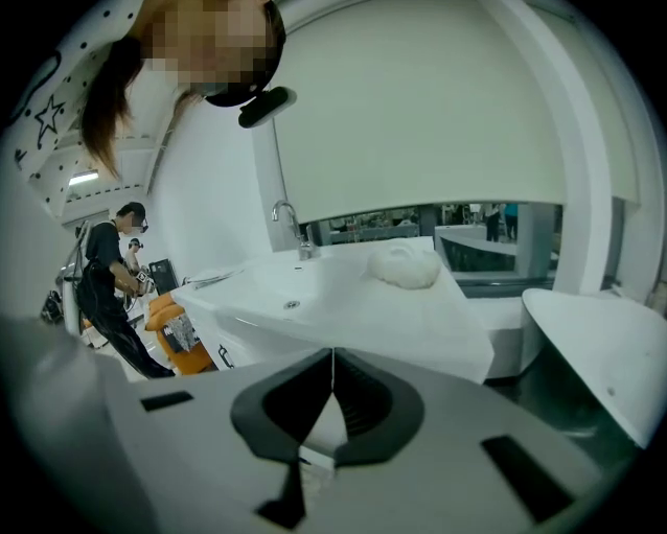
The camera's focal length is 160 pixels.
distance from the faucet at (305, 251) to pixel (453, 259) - 126.4 centimeters.
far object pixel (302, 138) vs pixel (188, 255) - Pixel (188, 255).
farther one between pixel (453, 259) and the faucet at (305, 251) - Pixel (453, 259).
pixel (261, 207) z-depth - 78.4 centimeters.
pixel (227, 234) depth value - 99.7 centimeters.
